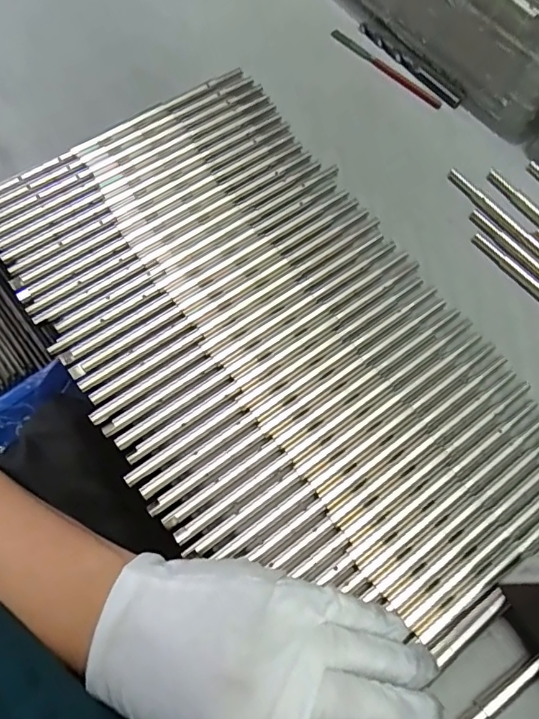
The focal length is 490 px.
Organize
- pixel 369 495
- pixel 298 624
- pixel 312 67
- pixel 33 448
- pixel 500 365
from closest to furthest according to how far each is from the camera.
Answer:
pixel 298 624, pixel 369 495, pixel 500 365, pixel 312 67, pixel 33 448

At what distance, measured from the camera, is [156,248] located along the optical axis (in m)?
0.310

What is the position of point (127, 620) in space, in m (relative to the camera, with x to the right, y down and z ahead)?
(-0.060, 0.110, 0.207)

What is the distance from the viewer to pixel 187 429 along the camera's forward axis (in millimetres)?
272

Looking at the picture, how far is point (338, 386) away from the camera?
28.6cm

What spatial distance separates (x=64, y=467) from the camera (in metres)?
0.439

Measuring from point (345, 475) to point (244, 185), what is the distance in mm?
200

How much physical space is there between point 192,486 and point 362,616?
0.105m

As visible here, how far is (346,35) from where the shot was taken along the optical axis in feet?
1.285

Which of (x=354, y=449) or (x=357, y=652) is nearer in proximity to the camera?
(x=357, y=652)

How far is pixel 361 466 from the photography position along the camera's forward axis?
27.1 cm

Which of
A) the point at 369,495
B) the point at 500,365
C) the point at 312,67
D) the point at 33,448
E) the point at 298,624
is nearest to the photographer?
the point at 298,624

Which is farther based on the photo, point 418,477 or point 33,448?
point 33,448

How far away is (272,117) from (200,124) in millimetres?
52

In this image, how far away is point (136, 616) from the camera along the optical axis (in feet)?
0.680

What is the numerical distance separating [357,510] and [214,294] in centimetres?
15.0

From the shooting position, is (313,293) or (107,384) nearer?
(107,384)

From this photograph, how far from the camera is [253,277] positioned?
0.306 meters

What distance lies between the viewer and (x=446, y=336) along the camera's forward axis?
304mm

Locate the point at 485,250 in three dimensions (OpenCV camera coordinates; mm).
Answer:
(144, -72, 326)

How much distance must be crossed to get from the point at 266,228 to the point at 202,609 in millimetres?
224

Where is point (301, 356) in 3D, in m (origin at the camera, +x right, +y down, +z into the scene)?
(0.019, -0.002, 0.291)

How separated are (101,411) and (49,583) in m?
0.091
